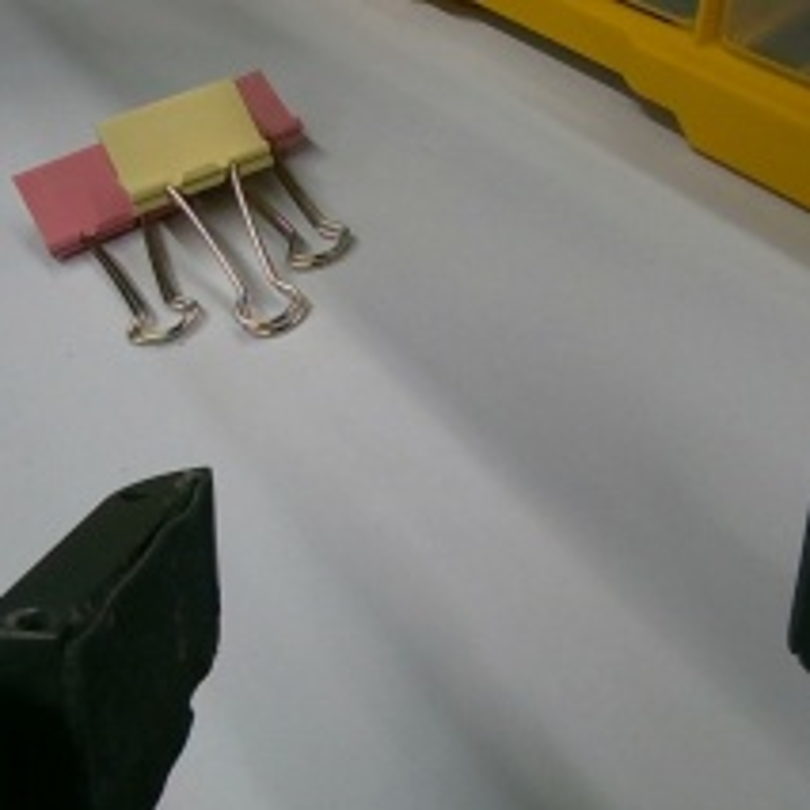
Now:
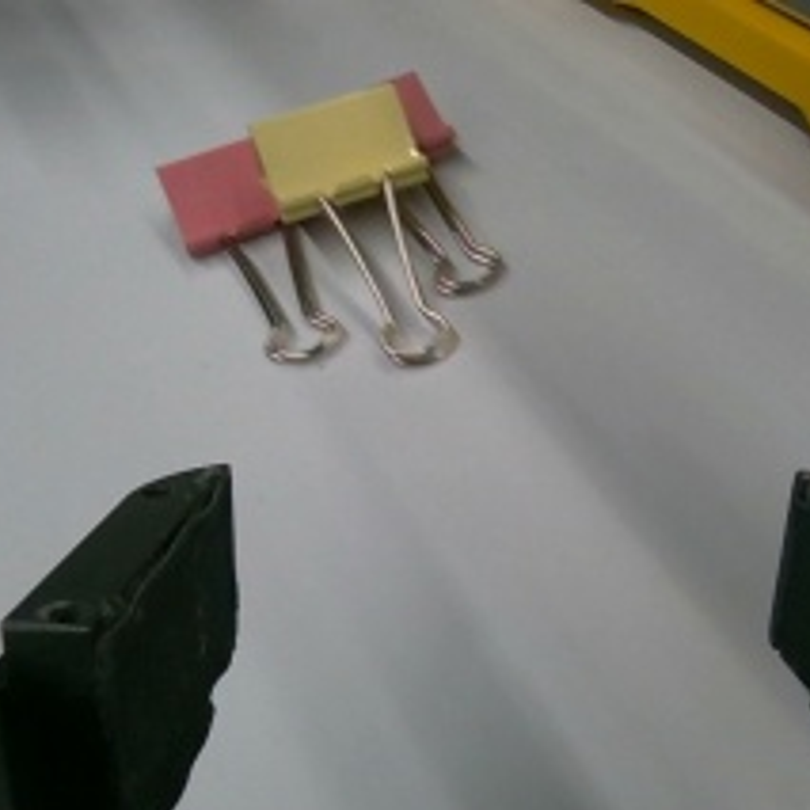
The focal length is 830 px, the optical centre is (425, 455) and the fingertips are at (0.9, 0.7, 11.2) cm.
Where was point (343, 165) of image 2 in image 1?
[188, 156]
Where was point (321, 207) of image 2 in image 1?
[170, 196]
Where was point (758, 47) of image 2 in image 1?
[576, 23]
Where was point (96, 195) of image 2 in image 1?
out of view
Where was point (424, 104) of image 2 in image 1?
[269, 98]
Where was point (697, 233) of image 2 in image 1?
[532, 193]
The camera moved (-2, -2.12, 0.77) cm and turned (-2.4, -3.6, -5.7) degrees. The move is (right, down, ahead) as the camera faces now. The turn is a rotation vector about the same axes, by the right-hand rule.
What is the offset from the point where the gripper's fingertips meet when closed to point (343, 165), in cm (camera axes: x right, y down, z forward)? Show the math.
In image 1: (188, 156)
Lens distortion: small
Without the rotation = (188, 156) rotated by (2.4, 3.6, 5.7) degrees = (272, 101)
Shift in x = 272 - 343 = -71 px
Pixels from centre = 272 - 425 = -153 px
Depth = (focal length · move right - pixels from centre · move ahead) / shift = (830 · (-2) - (-153) · 0.77) / (-71) = (-1660 - (-117.81)) / (-71) = -1542.19 / (-71) = 21.7 cm
Right of the camera = (x - centre x) · depth / focal length = (343 - 425) · 21.7 / 830 = -2.1 cm
Down from the camera = (y - centre y) · depth / focal length = (165 - 455) · 21.7 / 830 = -7.6 cm
Offset = (right, down, depth) - fingertips = (-2.1, -7.6, 21.7) - (0.9, 0.7, 11.2) = (-3.0, -8.3, 10.5) cm
If I closed now, would that point be between the fingertips? no
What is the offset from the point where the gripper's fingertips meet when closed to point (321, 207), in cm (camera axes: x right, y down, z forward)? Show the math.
In image 1: (170, 196)
Lens distortion: small
Without the rotation = (170, 196) rotated by (2.4, 3.6, 5.7) degrees = (251, 140)
Shift in x = 251 - 321 = -70 px
Pixels from centre = 251 - 425 = -174 px
Depth = (focal length · move right - pixels from centre · move ahead) / shift = (830 · (-2) - (-174) · 0.77) / (-70) = (-1660 - (-133.98)) / (-70) = -1526.02 / (-70) = 21.8 cm
Right of the camera = (x - centre x) · depth / focal length = (321 - 425) · 21.8 / 830 = -2.7 cm
Down from the camera = (y - centre y) · depth / focal length = (207 - 455) · 21.8 / 830 = -6.5 cm
Offset = (right, down, depth) - fingertips = (-2.7, -6.5, 21.8) - (0.9, 0.7, 11.2) = (-3.6, -7.2, 10.6) cm
If I closed now, would that point be between the fingertips? no
